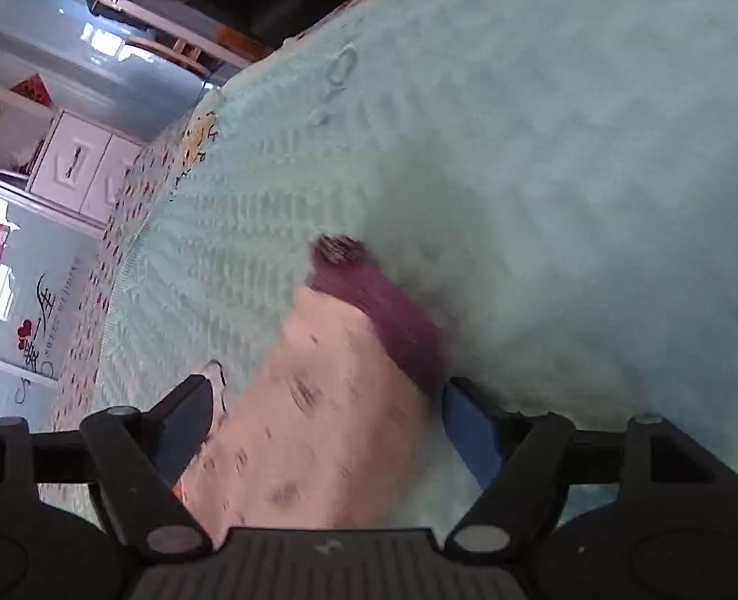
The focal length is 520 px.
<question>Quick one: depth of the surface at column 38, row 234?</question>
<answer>173.0cm.</answer>
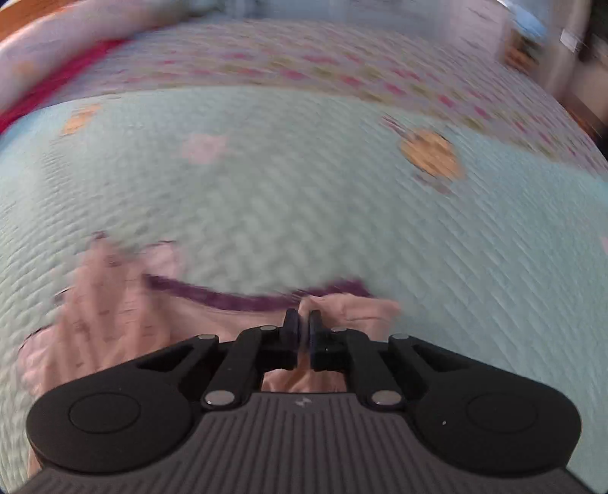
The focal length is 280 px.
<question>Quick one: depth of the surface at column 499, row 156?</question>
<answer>25.4cm.</answer>
